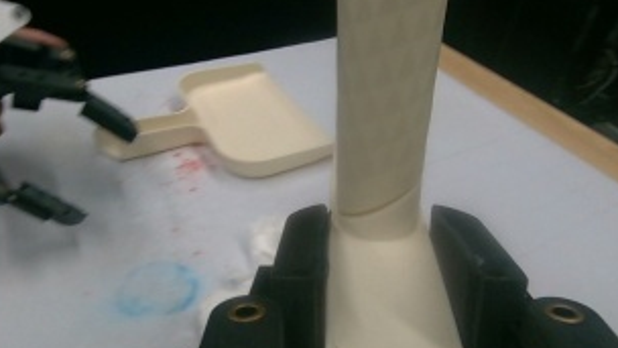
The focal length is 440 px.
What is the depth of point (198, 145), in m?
0.39
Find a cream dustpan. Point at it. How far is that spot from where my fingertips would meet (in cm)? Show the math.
Where the fingertips would meet: at (377, 255), depth ≈ 11.2 cm
Cream dustpan: at (240, 117), depth ≈ 42.8 cm
Ahead = object depth − fingertip depth = 42.8 − 11.2 = 31.6 cm
Right of the fingertips ≈ -10.7 cm
Down from the fingertips ≈ -11.6 cm
Total distance = √(ahead² + right² + down²) = √(31.6² + (-10.7)² + (-11.6)²) = 35.3 cm
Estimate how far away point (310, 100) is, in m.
0.46
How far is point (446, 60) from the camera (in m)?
0.60
